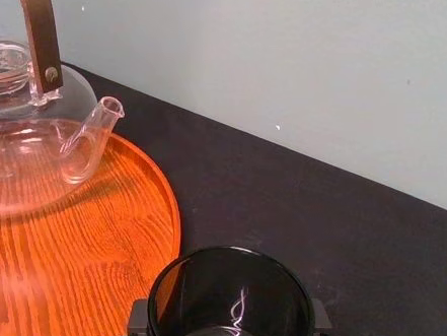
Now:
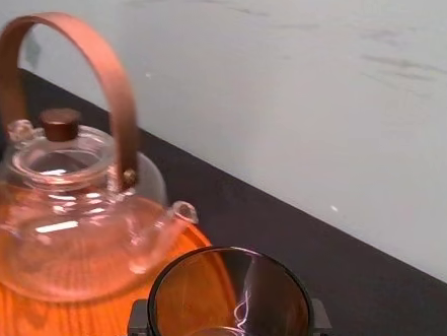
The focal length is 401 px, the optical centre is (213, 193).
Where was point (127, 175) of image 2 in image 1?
[48, 73]
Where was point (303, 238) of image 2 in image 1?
[247, 154]
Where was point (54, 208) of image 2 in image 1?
out of view
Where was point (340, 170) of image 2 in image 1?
[280, 84]
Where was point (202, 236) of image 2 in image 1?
[144, 155]
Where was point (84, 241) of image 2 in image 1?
[9, 149]
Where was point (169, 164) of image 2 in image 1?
hidden
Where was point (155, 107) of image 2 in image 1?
[92, 42]
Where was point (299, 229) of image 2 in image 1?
[243, 148]
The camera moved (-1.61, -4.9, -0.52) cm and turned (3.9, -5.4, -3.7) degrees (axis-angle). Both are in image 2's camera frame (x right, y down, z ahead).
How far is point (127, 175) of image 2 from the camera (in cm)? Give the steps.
In image 1: (48, 73)
Lens distortion: small
With the camera's turn undone = (48, 73) rotated by (-3.9, 5.4, 3.7) degrees = (100, 97)
Shift in y = 97 - 175 = -78 px
Pixels from centre = 97 - 193 = -96 px
Depth = (focal length * move down - pixels from centre * move ahead) / shift = (401 * (-4.9) - (-96) * (-0.52)) / (-78) = (-1964.9 - 49.92) / (-78) = -2014.82 / (-78) = 25.8 cm
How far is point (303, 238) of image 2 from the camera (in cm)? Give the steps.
In image 1: (247, 154)
Lens distortion: small
With the camera's turn undone = (247, 154) rotated by (-3.9, 5.4, 3.7) degrees = (287, 185)
Shift in y = 185 - 238 = -53 px
Pixels from centre = 185 - 193 = -8 px
Depth = (focal length * move down - pixels from centre * move ahead) / shift = (401 * (-4.9) - (-8) * (-0.52)) / (-53) = (-1964.9 - 4.16) / (-53) = -1969.06 / (-53) = 37.2 cm
